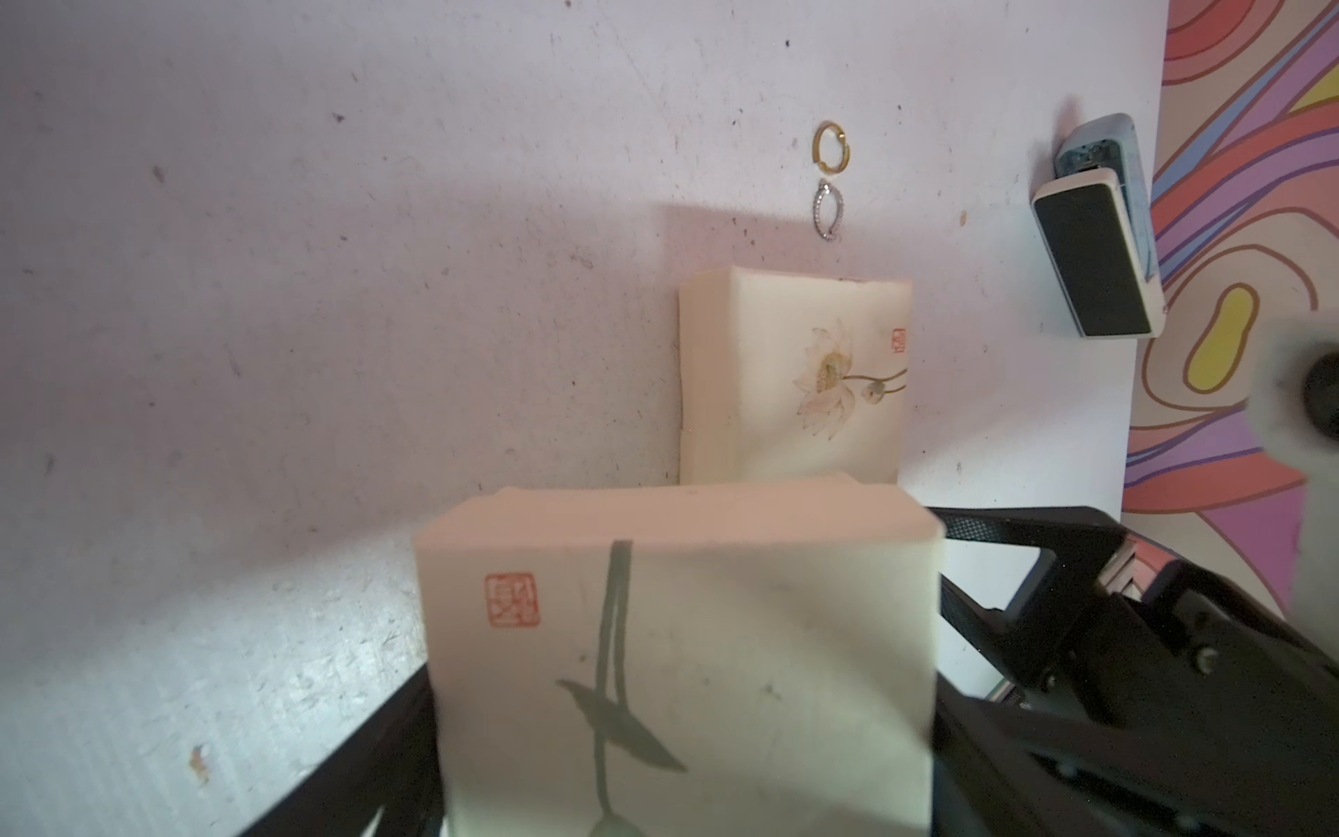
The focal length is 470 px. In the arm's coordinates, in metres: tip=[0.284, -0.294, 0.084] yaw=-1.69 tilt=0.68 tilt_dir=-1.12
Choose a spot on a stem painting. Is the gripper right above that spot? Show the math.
Stem painting: pixel (609, 709)
Spot straight below the gripper: (671, 677)
Offset right in the picture ~ -0.019 m
Offset up in the picture ~ 0.010 m (measured in the arm's xy plane; from this camera angle, the point appears below the landing spot)
Picture right, in the arm's axes = (cos(yaw), sin(yaw)) = (cos(-1.69), sin(-1.69)) = (-0.119, -0.993)
Picture up, in the arm's axes = (-sin(yaw), cos(yaw)) = (0.993, -0.119)
Move = offset right * picture right + offset up * picture up = -0.019 * (-0.119, -0.993) + 0.010 * (0.993, -0.119) = (0.012, 0.018) m
Target = tip + move = (0.284, -0.294) + (0.012, 0.018) = (0.296, -0.276) m
Distance to move = sqrt(0.012**2 + 0.018**2) = 0.022 m
Lined up (within 0.02 m)? 0.022 >= 0.02, so no
